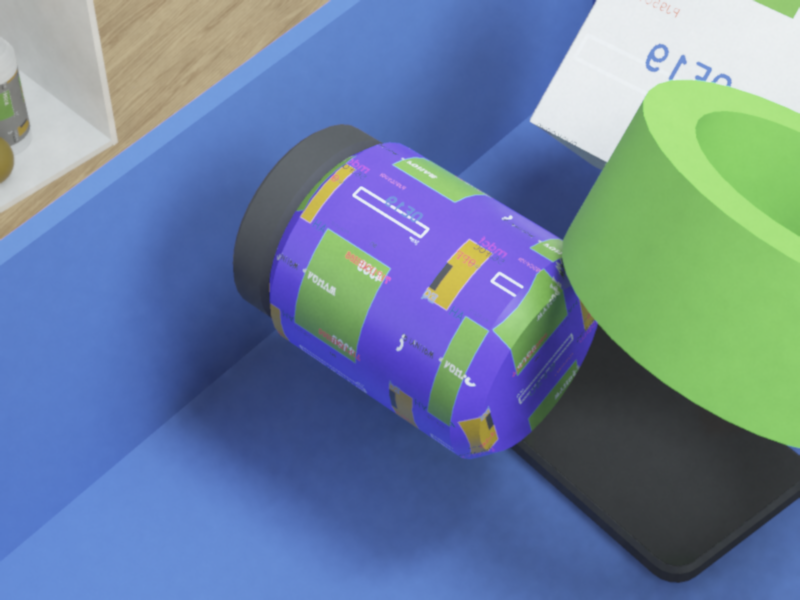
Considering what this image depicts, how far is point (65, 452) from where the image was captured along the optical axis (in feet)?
2.036

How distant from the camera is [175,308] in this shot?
63.1 cm

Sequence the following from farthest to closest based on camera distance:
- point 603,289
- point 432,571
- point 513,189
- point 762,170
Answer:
point 513,189 > point 432,571 > point 762,170 > point 603,289

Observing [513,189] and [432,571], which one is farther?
[513,189]

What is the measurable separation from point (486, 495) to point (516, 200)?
0.144 metres

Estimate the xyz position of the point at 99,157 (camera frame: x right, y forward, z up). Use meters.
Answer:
(-0.330, 2.076, 0.156)

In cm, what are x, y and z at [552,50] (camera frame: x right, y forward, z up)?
(6.1, 75.5, 10.0)

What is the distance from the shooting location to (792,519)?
24.60 inches

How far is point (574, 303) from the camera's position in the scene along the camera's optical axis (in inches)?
21.51

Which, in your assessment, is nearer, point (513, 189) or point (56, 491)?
point (56, 491)

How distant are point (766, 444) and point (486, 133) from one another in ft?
0.593

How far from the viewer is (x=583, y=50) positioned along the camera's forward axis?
0.622 meters

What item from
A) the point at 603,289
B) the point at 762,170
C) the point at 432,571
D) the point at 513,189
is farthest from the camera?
the point at 513,189

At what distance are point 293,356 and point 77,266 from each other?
122mm

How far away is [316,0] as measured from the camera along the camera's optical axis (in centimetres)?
225.8

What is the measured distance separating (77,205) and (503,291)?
134 millimetres

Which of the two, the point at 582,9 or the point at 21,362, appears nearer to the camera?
the point at 21,362

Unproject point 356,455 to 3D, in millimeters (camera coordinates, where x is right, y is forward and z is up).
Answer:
(-15, 648, -53)

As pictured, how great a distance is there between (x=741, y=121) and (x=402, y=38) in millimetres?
160

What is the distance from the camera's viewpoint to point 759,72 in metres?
0.594

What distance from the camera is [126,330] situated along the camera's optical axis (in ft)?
2.018

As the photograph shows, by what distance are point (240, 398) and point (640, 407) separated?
140mm

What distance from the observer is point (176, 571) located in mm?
616
